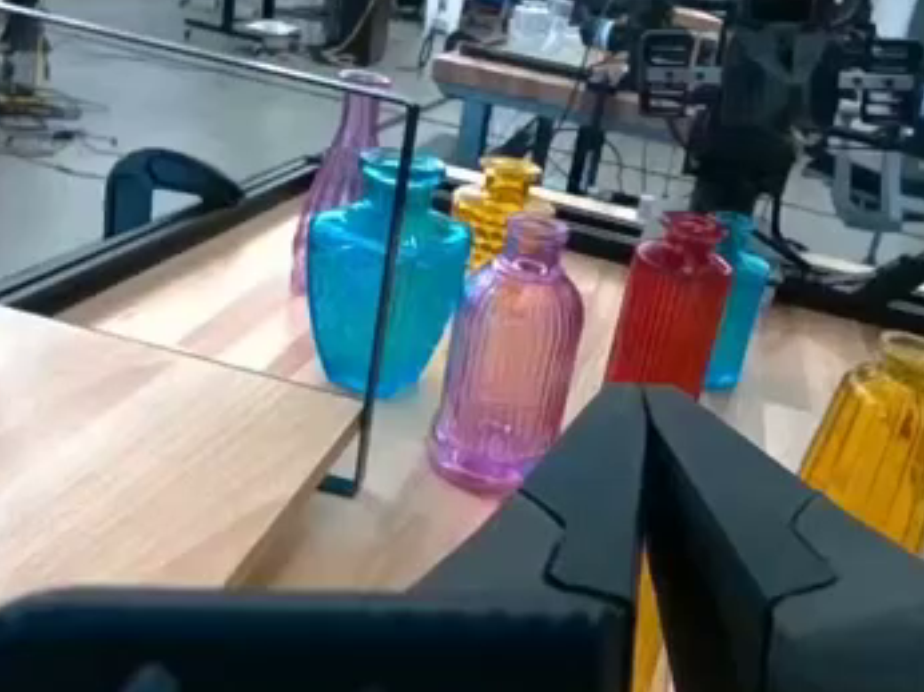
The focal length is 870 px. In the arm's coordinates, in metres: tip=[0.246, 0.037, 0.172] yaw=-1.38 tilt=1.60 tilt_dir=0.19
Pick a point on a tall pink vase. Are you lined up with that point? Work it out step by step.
Tall pink vase: at (522, 305)
Going straight down, the gripper lands: below the picture
Error right in the picture ≈ -0.017 m
Error up in the picture ≈ 0.269 m
Picture right, in the arm's axes = (cos(yaw), sin(yaw)) = (cos(-1.38), sin(-1.38)) = (0.190, -0.982)
Picture up, in the arm's axes = (-sin(yaw), cos(yaw)) = (0.982, 0.190)
Move = error right × picture right + error up × picture up = -0.017 × (0.190, -0.982) + 0.269 × (0.982, 0.190) = (0.261, 0.068) m
New position = tip + move = (0.246, 0.037) + (0.261, 0.068) = (0.507, 0.105) m
Length of the move = √(0.261² + 0.068²) = 0.270 m
Lined up (within 0.02 m)? 0.270 ≥ 0.02, so no
